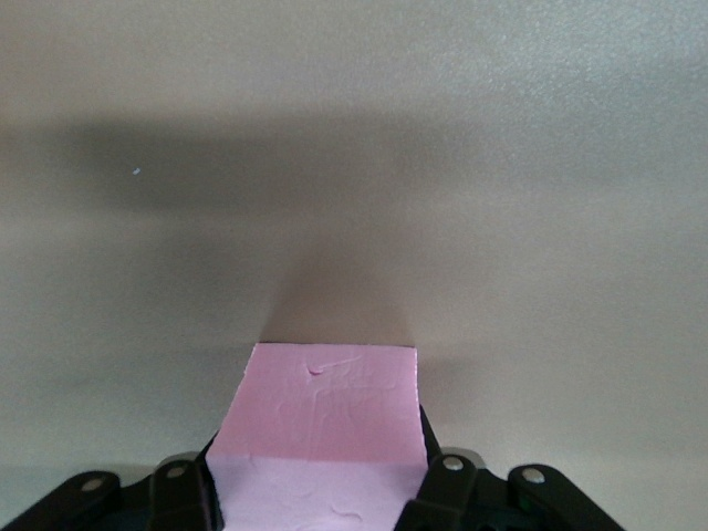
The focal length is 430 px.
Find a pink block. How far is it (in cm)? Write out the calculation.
Location: (318, 448)
Edges: (216, 437), (422, 437)
Span in the image = 422 - 216 = 206 px
Actual span ≈ 5.8 cm
Distance = focal length · actual span / span in the image = 430 · 5.8 / 206 = 12.1 cm
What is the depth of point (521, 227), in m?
0.14
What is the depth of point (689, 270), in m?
0.14
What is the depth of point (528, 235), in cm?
14.4
